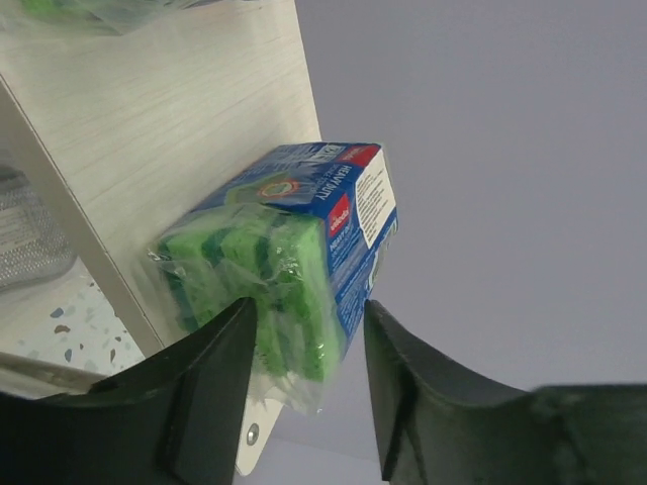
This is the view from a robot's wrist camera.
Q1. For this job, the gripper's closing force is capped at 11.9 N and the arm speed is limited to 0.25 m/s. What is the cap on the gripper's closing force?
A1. 11.9 N

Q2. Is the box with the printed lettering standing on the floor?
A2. No, it is sitting on a shelf.

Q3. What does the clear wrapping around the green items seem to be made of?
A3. It seems to be made of thin, transparent plastic.

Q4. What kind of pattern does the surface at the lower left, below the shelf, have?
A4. Scattered dark speckles on white

Q5. Which one is deeper in the image, the green pack at pixel [293, 263] or the point at [331, 92]? Return JSON.
A5. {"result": "point at [331, 92]"}

